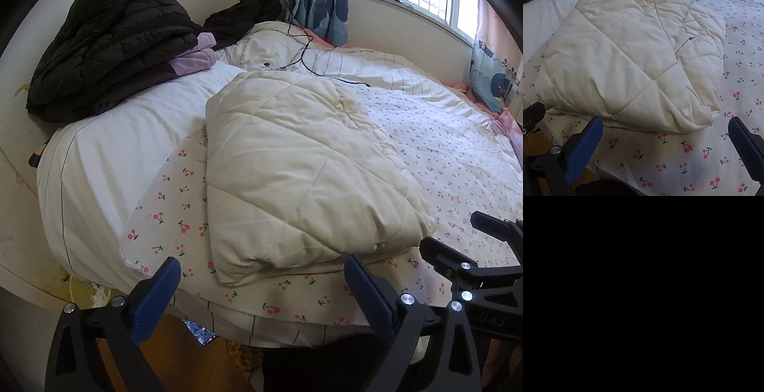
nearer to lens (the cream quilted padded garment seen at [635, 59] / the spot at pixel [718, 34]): the cream quilted padded garment seen at [635, 59]
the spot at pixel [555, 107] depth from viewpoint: 191 mm
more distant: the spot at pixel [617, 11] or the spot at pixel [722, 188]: the spot at pixel [617, 11]
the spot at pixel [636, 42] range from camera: 182 mm
